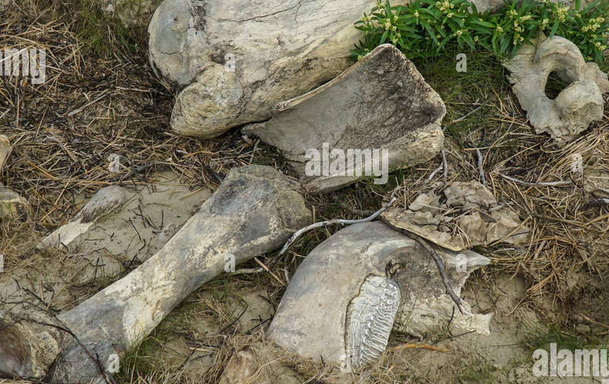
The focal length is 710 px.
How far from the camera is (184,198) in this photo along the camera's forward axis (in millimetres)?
3836

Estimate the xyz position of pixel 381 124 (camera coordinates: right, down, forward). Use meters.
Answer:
(0.40, -0.35, 3.63)

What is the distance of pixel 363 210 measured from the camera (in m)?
3.65

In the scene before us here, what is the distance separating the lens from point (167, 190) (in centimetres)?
387

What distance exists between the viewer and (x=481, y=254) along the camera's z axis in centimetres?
340

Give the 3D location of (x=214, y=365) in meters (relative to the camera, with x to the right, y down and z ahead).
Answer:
(-0.39, 0.76, 3.10)

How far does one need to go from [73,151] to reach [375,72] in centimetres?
174

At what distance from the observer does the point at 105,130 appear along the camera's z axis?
4118 millimetres

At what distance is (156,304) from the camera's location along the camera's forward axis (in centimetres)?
322

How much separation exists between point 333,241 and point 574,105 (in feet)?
4.83

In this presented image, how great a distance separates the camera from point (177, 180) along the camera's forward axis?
3912 millimetres

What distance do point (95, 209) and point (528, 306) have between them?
7.34ft

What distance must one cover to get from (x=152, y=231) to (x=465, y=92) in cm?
190

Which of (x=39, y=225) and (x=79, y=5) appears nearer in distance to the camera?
(x=39, y=225)

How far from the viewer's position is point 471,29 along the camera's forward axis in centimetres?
397

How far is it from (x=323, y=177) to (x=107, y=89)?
1504 millimetres

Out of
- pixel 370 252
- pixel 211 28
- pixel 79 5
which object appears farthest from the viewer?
pixel 79 5

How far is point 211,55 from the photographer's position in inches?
145

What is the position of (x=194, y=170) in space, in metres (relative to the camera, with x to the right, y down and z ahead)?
(-0.60, -0.12, 3.93)

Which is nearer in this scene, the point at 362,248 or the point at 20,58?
the point at 362,248

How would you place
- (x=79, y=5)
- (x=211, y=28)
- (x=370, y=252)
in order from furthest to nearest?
1. (x=79, y=5)
2. (x=211, y=28)
3. (x=370, y=252)

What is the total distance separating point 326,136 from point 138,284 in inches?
48.6

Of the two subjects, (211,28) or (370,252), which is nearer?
(370,252)
